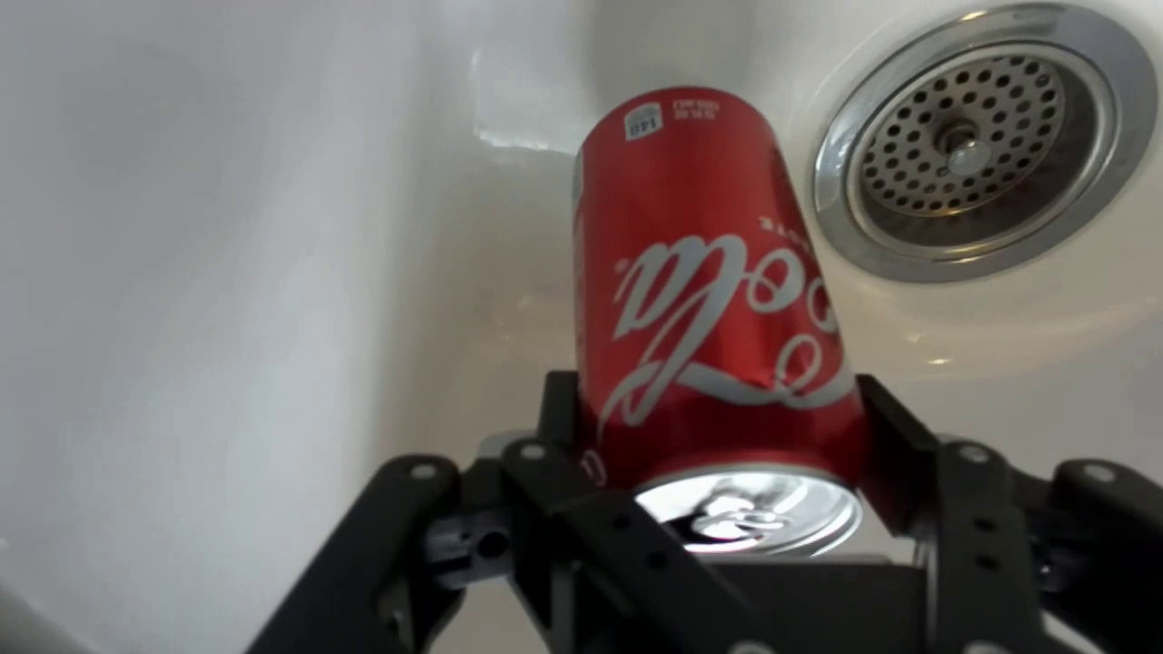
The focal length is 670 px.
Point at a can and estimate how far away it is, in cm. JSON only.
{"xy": [724, 425], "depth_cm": 12.8}
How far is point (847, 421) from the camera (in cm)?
13.5
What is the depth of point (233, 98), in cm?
11.7
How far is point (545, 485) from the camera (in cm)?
10.9
